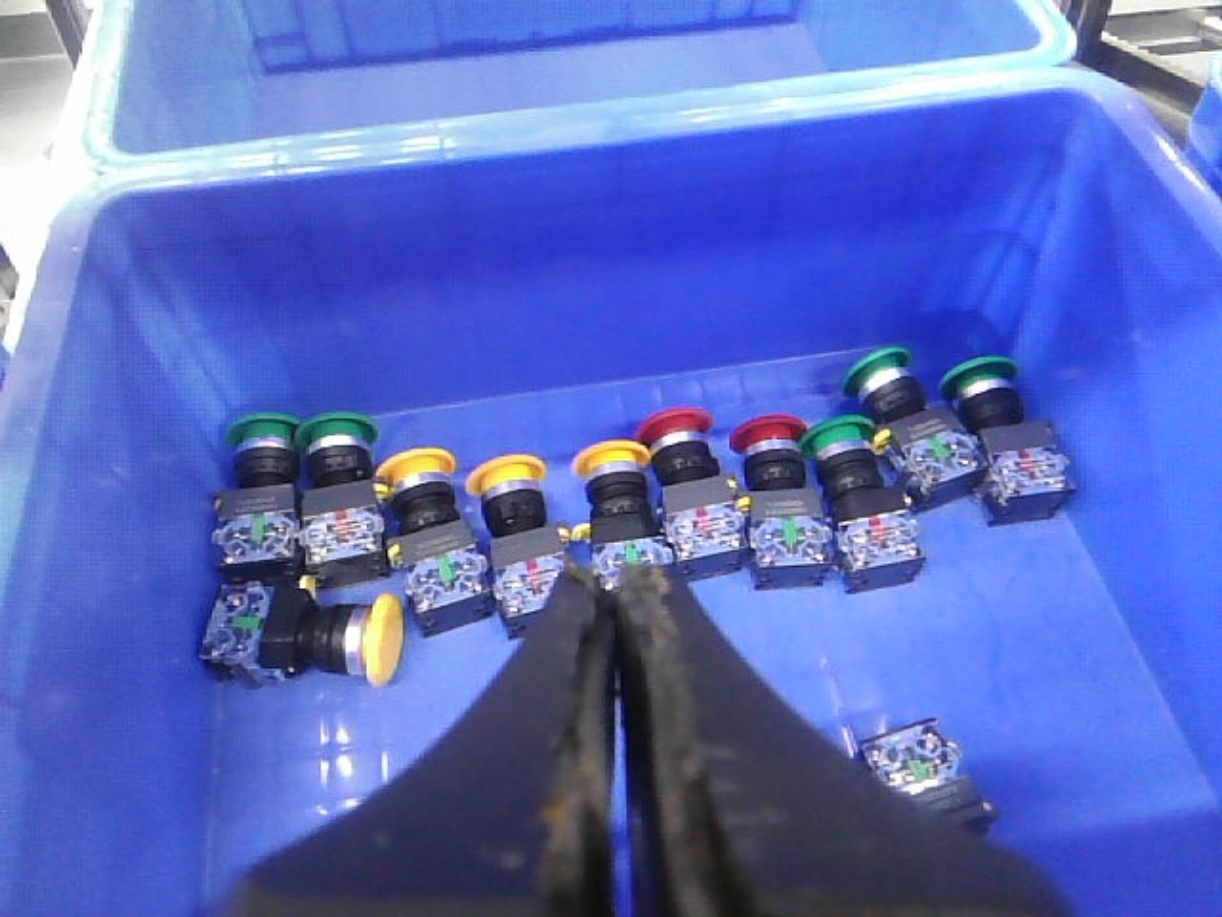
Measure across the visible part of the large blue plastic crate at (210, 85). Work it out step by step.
Physical size ≈ 33.7 cm
Opposite edges: (96, 85), (894, 85)
Size in the image = 894 − 96 = 798 px
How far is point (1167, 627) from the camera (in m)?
0.396
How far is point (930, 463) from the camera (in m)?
0.441
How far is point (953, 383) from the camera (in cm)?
47.0
